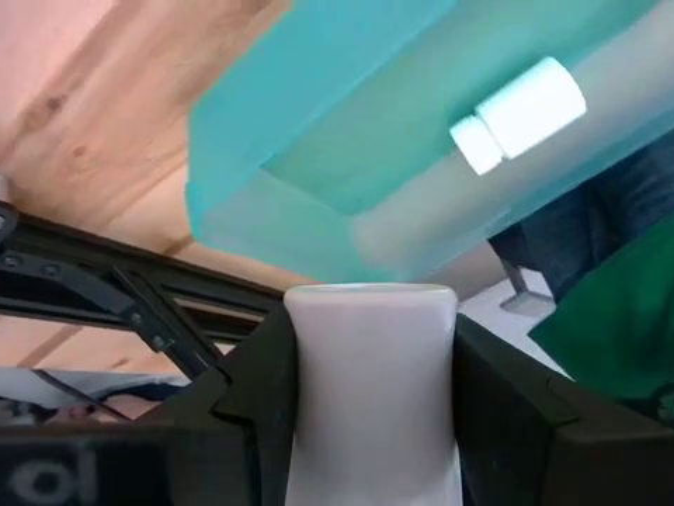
In the comparison between pixel 121,364 and pixel 332,169, the closer to the camera is pixel 332,169.
In camera coordinates, pixel 673,293 has a depth of 71.5 centimetres.
The Euclidean distance from pixel 673,293 to pixel 121,364 measures 79.2 centimetres.
Comparing pixel 250,354 and pixel 49,350, the smaller distance from the camera belongs to pixel 250,354.
